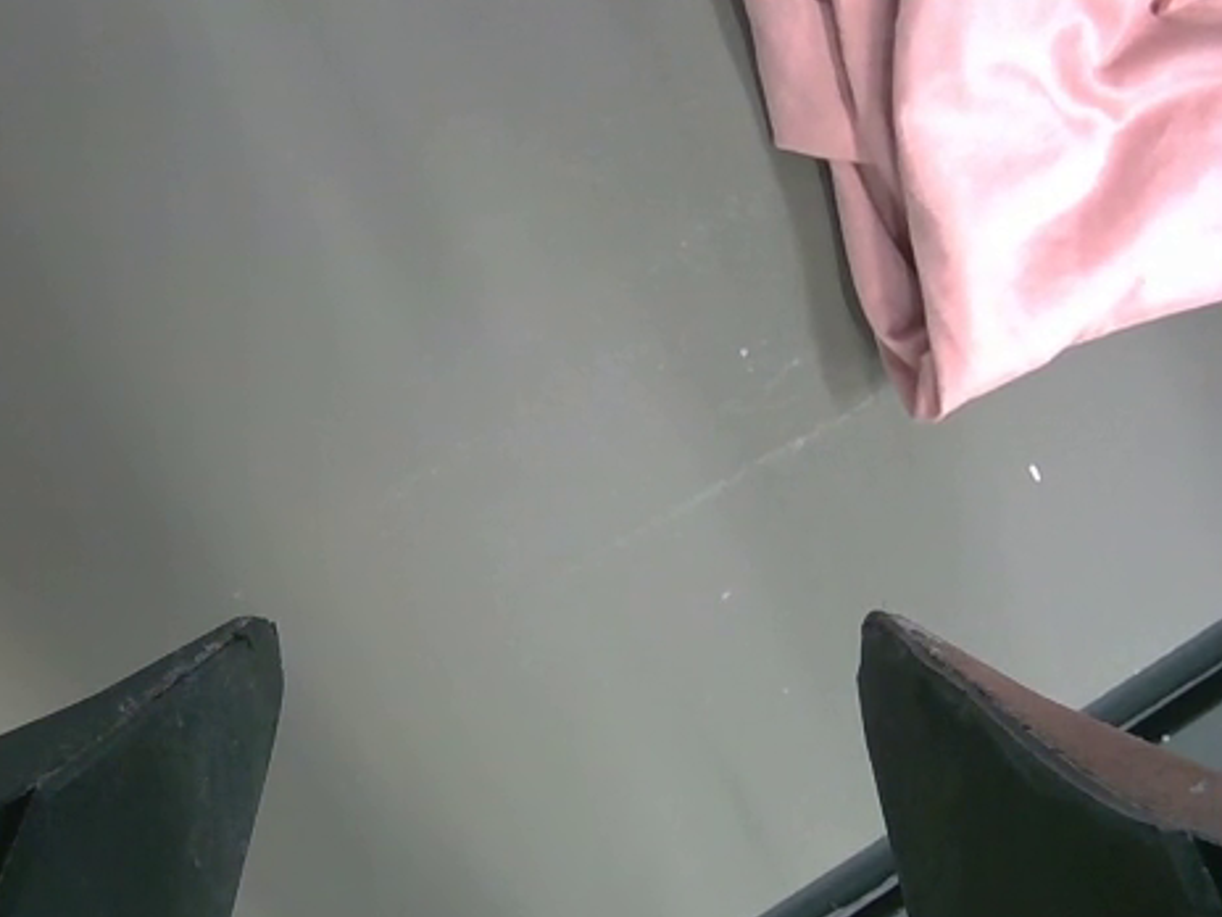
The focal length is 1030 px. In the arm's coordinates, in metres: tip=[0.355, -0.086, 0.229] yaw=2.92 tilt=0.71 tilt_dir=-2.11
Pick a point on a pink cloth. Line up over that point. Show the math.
Pink cloth: pixel (1057, 80)
Going straight down, the gripper lands at: (412, 445)
Offset right in the picture ≈ 0.202 m
Offset up in the picture ≈ 0.115 m
Picture right, in the arm's axes = (cos(yaw), sin(yaw)) = (cos(2.92), sin(2.92)) = (-0.976, 0.220)
Picture up, in the arm's axes = (-sin(yaw), cos(yaw)) = (-0.220, -0.976)
Move = offset right · picture right + offset up · picture up = 0.202 · (-0.976, 0.220) + 0.115 · (-0.220, -0.976) = (-0.222, -0.068) m
Goal = tip + move = (0.355, -0.086) + (-0.222, -0.068) = (0.133, -0.154) m
Length of the move = √((-0.222)² + (-0.068)²) = 0.232 m
Lined up already (within 0.02 m)? 0.232 ≥ 0.02, so no
